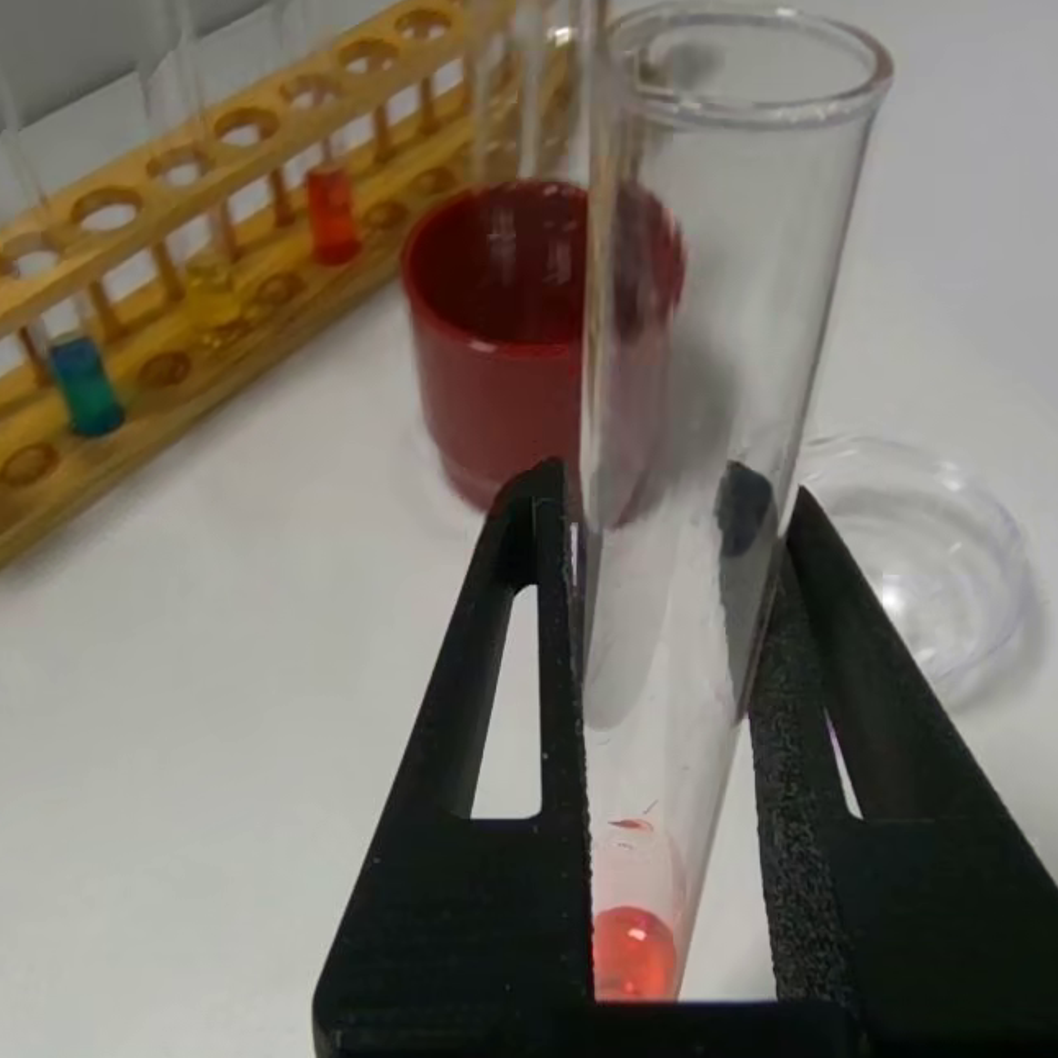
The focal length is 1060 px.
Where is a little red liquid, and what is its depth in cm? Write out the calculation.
Position in the image: (331, 218)
Endpoints: (324, 164), (339, 264)
Size in the image = √((339 - 324)² + (264 - 164)²) = 101 px
Physical size ≈ 4.0 cm
Depth = focal length × physical size / size in the image = 1060 × 4.0 / 101 = 42.0 cm
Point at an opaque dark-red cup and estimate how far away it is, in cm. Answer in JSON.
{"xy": [492, 254], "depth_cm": 34.4}
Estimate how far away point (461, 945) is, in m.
0.072
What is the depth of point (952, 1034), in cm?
6.4
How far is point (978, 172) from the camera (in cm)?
49.6
